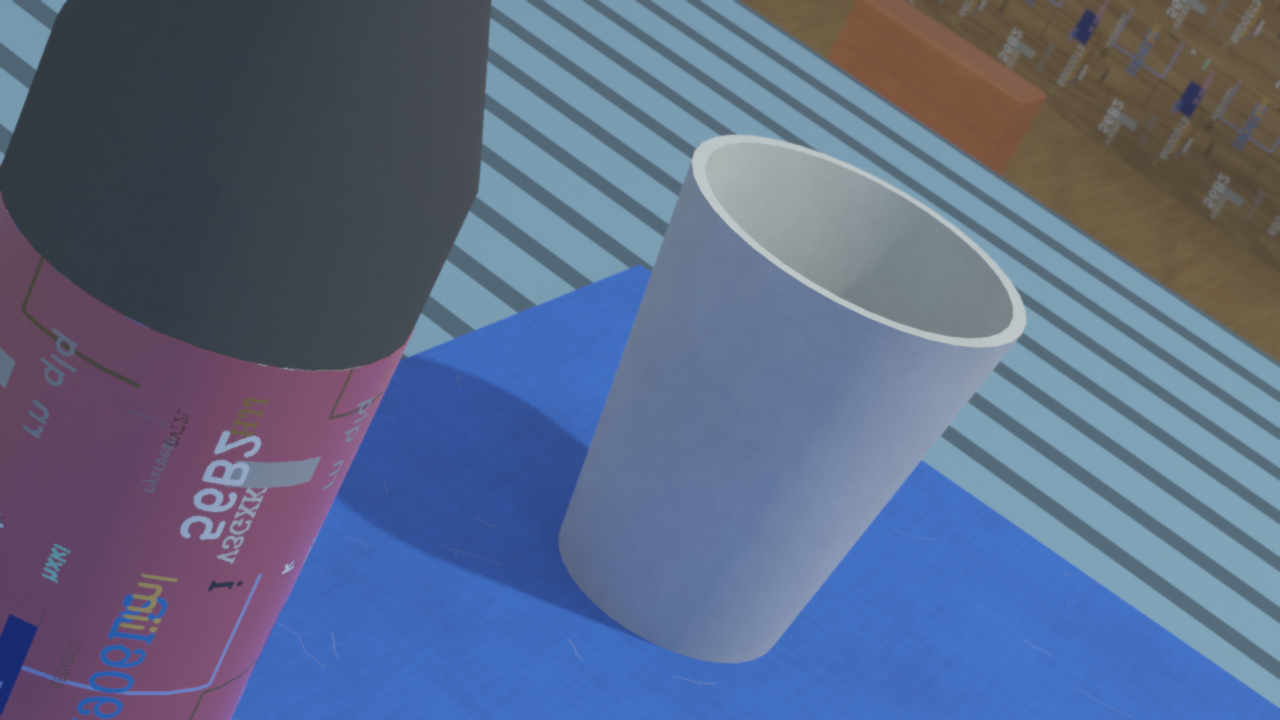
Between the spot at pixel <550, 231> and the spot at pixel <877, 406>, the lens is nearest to the spot at pixel <877, 406>.
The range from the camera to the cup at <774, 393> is 492 mm.
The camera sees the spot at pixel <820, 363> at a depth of 486 mm.
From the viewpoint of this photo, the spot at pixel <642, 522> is 518 mm away.
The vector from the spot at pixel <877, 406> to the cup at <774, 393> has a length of 21 mm.
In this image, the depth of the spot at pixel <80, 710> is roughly 343 mm.
